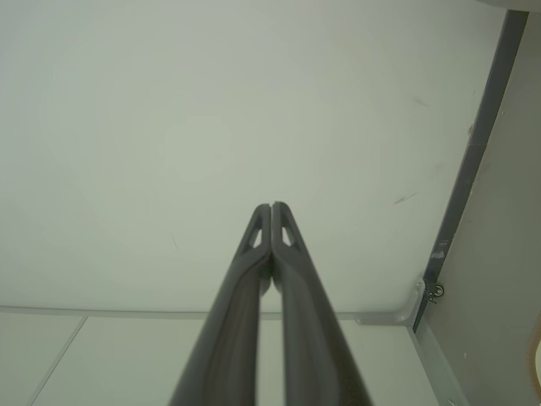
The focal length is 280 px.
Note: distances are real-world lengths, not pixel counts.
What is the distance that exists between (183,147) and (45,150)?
0.373 metres

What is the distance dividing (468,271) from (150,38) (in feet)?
3.285

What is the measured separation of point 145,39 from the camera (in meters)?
0.580

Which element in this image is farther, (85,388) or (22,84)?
(85,388)

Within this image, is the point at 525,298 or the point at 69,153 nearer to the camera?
the point at 525,298

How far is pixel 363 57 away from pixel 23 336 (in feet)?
4.397

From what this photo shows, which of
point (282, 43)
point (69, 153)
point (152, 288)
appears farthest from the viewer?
point (152, 288)

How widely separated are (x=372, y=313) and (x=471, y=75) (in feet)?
2.659

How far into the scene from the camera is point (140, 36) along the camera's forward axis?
576 mm

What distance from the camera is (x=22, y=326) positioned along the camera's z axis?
0.927m

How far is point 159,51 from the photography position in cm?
59.3

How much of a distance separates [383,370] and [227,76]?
96.1 centimetres

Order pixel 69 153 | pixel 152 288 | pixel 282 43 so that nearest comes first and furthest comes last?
pixel 282 43 < pixel 69 153 < pixel 152 288

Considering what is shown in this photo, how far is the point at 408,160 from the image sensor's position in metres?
0.741

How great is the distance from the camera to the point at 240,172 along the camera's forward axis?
753 millimetres

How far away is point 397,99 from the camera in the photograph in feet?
2.163

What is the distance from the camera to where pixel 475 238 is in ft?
2.508

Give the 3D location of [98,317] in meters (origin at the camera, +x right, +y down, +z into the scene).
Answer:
(-0.631, 0.419, 0.984)

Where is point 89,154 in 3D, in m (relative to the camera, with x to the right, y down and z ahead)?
(-0.481, -0.128, 0.711)

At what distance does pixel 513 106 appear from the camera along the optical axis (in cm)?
62.1

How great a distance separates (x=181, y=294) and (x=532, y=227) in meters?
0.993

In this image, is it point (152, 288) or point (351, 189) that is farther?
point (152, 288)

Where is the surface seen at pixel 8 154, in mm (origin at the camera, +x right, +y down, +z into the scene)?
(-710, -132, 702)
